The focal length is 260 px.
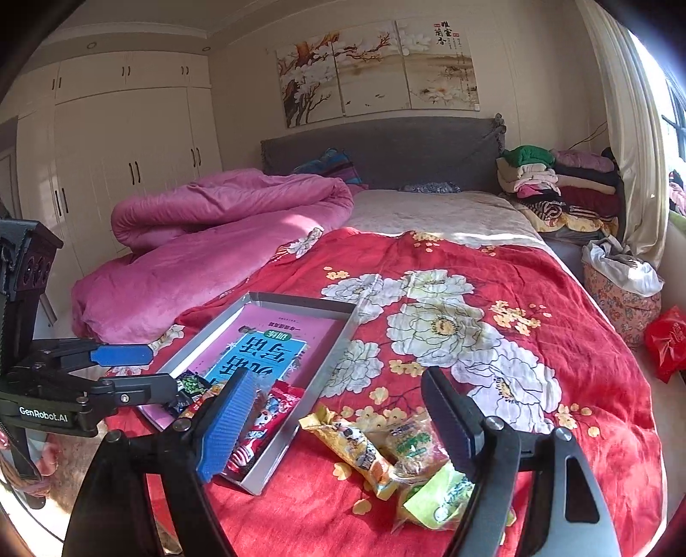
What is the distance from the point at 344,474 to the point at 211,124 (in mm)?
3378

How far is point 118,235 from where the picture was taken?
0.710 meters

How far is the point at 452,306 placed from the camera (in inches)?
15.61

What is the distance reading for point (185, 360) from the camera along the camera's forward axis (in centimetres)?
35.9

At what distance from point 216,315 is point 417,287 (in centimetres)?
37.3

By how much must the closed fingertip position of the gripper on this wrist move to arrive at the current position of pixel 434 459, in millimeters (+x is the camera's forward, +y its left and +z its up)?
(61, -82, -105)

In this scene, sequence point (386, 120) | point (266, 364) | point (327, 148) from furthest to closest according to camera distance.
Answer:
1. point (327, 148)
2. point (386, 120)
3. point (266, 364)

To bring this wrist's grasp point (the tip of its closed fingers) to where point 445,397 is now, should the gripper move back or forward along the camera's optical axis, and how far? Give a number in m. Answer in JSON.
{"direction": "back", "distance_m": 0.040}

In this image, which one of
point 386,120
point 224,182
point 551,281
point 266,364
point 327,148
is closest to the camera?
point 266,364

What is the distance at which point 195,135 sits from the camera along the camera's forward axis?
7.020 ft

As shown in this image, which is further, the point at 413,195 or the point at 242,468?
the point at 413,195

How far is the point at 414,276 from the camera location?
0.523 meters

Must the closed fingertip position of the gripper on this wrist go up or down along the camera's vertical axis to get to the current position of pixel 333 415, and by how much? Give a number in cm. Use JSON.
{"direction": "down", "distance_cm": 7.2}

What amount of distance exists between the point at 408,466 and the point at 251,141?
301.5 cm

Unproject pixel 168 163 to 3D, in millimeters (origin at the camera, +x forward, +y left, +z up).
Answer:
(1936, 1701, 1352)

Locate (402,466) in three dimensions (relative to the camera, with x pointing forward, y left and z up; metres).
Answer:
(0.190, -0.054, -0.144)

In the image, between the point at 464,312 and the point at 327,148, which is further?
the point at 327,148

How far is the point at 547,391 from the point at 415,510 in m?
0.210

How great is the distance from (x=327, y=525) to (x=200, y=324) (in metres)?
0.421

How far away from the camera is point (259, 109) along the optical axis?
212.6 cm

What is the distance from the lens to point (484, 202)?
1231 millimetres

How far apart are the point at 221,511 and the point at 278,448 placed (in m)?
0.095

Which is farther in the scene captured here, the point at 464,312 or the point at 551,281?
the point at 551,281

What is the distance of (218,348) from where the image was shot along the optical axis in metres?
0.393

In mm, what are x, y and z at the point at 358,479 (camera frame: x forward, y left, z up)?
(206, -17, -169)

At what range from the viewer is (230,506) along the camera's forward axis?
178mm

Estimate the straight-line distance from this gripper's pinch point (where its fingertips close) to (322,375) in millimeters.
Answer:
184
